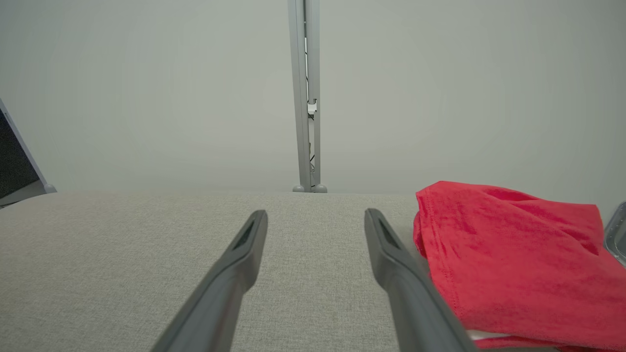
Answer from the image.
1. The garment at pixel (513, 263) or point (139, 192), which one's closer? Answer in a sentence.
I'd say the garment at pixel (513, 263).
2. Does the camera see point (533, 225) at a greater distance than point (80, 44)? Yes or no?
No
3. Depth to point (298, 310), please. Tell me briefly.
Estimated at 24.2 cm.
